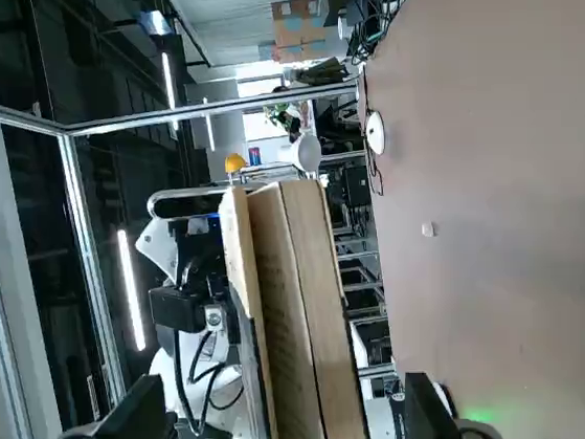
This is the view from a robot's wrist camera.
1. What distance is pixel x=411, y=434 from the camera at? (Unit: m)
In this image, the depth of pixel x=411, y=434 is roughly 0.123 m.
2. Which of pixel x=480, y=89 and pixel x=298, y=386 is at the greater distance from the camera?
Ranking pixel x=480, y=89 and pixel x=298, y=386 by depth, the farther comes out as pixel x=480, y=89.
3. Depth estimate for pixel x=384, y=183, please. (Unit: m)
From the lens, pixel x=384, y=183 is about 1.372 m away.
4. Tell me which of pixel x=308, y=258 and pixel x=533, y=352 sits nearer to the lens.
From the camera's viewpoint, the closer of pixel x=308, y=258 and pixel x=533, y=352 is pixel x=308, y=258.
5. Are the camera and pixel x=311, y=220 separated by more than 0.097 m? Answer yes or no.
Yes.
